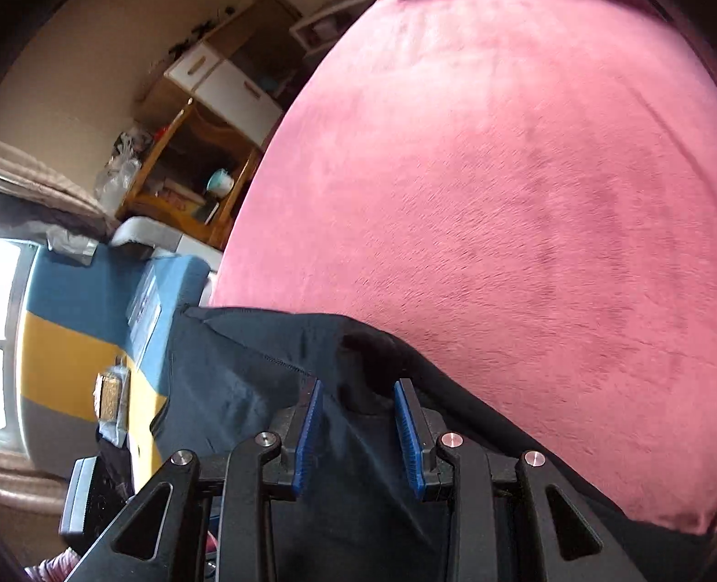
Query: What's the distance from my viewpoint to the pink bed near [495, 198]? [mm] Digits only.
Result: 150
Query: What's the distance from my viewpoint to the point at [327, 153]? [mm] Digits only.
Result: 247
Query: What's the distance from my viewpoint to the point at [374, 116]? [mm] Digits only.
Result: 233
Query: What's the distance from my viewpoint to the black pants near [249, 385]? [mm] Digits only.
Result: 182
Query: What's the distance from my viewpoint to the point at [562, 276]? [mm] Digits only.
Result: 118
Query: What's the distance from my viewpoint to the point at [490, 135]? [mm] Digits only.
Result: 164
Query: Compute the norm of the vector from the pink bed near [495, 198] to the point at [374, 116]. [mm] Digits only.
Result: 153
